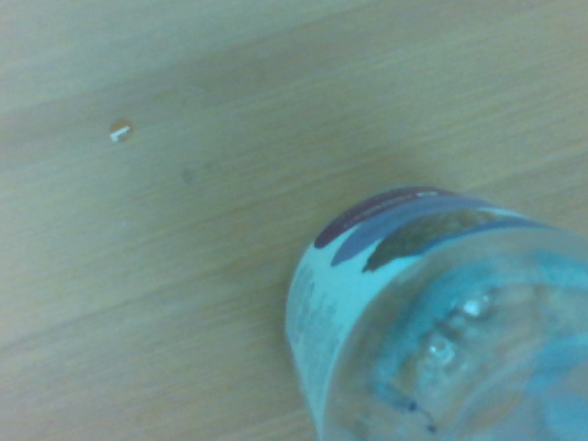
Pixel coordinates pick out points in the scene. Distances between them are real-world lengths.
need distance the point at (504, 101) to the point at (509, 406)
15.7 centimeters

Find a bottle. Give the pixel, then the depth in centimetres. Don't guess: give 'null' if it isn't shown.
(511, 389), 14.7 centimeters

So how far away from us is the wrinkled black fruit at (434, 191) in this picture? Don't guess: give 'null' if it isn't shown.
null

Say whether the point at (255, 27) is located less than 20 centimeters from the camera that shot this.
no

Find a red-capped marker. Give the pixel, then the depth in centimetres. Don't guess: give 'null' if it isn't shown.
null

